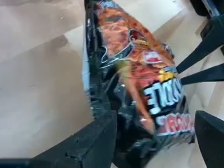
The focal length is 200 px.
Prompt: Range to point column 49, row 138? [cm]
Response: 13.1 cm

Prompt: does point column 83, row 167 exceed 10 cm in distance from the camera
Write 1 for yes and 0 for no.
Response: 0

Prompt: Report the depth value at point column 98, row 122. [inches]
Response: 3.6 in

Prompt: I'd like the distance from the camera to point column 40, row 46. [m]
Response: 0.148 m

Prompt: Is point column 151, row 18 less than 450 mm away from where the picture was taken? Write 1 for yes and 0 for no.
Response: 1

